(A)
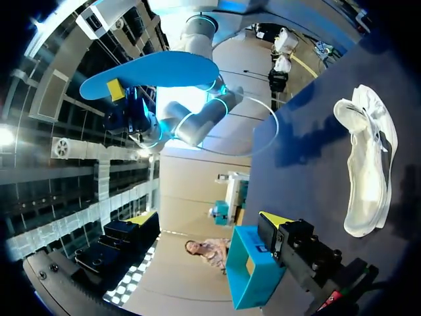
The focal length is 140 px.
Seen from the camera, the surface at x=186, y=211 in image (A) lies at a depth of two hundred fifty-one centimetres.
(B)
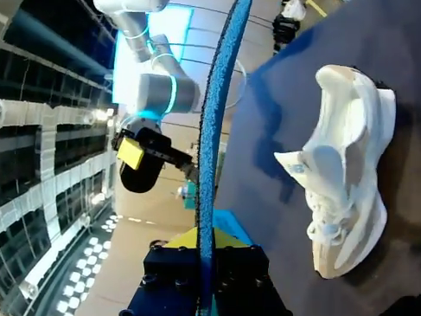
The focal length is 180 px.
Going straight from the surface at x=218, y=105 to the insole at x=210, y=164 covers two centimetres.
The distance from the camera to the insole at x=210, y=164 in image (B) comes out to seven centimetres.
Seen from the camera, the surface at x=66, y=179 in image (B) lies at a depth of four hundred thirty-eight centimetres.
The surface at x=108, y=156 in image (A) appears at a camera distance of three hundred fifty-seven centimetres.
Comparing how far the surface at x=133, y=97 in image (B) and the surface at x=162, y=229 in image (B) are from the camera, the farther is the surface at x=162, y=229 in image (B).
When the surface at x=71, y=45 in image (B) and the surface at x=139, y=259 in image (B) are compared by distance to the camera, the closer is the surface at x=139, y=259 in image (B).
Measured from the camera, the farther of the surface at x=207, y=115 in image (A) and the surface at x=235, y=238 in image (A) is the surface at x=235, y=238 in image (A).
